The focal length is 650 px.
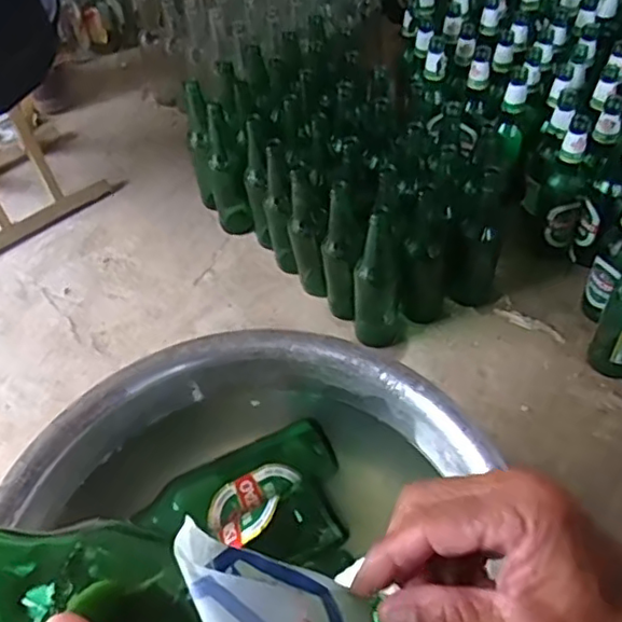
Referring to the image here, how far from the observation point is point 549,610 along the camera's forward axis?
9.96 inches

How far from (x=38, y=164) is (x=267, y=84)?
0.463 meters

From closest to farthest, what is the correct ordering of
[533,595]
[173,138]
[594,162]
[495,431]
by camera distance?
[533,595]
[495,431]
[594,162]
[173,138]

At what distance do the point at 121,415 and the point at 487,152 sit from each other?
0.701 meters

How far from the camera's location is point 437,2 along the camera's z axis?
1274 millimetres

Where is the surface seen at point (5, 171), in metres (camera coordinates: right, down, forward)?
(-0.633, -0.289, 1.359)

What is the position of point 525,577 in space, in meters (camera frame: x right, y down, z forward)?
(0.085, 0.105, 0.261)

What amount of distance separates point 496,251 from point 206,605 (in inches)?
38.24

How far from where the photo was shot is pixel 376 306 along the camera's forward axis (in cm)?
100.2

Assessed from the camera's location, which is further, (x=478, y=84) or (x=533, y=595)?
(x=478, y=84)

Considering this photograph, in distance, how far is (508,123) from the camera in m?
1.114

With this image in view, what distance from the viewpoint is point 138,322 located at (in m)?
1.104

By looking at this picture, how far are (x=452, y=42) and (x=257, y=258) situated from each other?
0.556 m

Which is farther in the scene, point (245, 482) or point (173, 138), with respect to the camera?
point (173, 138)

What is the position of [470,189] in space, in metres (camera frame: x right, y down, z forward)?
(0.254, -0.194, 1.028)

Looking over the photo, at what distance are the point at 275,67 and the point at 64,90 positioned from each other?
0.606 meters

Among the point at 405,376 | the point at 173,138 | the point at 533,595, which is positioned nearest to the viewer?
the point at 533,595

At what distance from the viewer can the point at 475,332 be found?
104.4 centimetres

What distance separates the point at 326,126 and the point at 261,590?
34.05 inches

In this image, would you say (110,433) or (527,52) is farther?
(527,52)

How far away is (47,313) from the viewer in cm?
112.6

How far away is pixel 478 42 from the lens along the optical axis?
113.7 centimetres

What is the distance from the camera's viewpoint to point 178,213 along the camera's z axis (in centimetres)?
127.6
